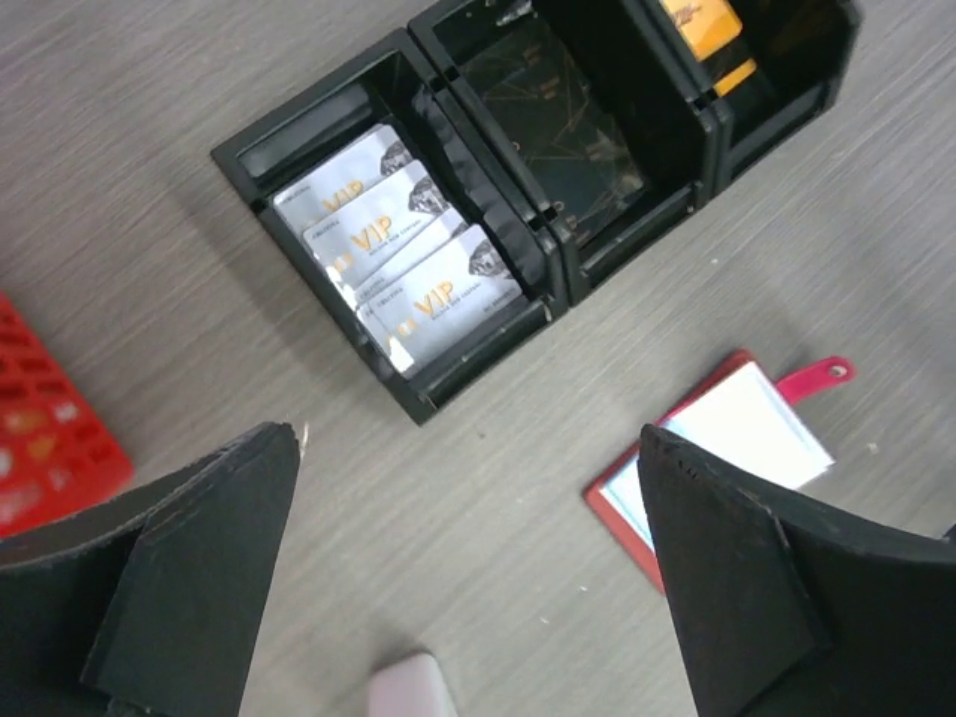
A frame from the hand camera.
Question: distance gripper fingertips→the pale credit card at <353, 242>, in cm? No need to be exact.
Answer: 24 cm.

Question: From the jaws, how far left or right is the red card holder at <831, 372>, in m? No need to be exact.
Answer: Right by 0.25 m.

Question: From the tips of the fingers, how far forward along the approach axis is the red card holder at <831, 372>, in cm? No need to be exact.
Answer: 17 cm.

